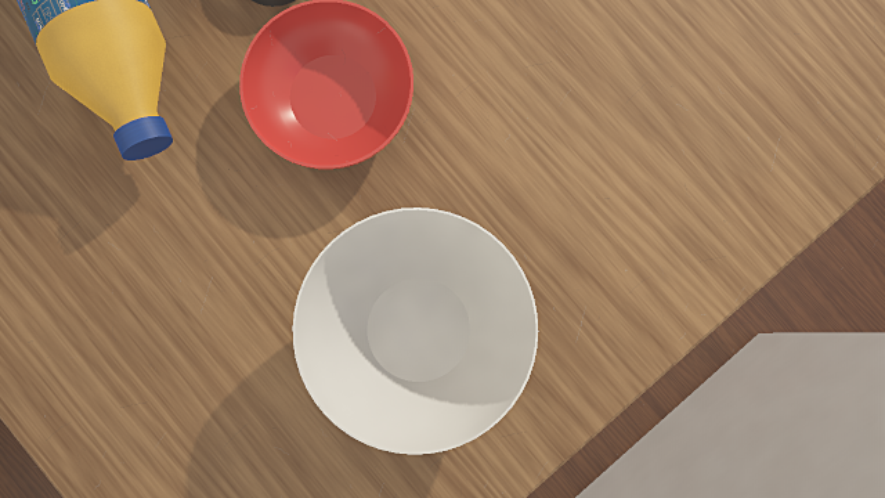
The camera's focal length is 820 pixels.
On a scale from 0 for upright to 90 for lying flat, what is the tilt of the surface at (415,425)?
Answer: Approx. 27°
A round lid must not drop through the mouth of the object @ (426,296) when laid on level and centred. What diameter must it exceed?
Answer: Approx. 5.0 inches
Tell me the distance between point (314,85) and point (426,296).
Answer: Approx. 5.9 inches
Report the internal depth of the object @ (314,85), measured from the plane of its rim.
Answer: Approx. 1.1 inches
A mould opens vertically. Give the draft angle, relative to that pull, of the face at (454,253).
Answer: Approx. 31°
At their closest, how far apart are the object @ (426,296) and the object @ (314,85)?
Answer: Approx. 1.8 inches
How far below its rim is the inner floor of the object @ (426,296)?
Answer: Approx. 2.6 inches
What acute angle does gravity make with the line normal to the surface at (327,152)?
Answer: Approx. 39°
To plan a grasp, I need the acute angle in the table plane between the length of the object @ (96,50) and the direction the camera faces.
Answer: Approx. 27°
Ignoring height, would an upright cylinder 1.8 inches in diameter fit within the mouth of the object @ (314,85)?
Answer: Yes
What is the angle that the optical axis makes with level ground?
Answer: Approx. 84°
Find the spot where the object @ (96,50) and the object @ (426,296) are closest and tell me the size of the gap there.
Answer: Approx. 4.7 inches
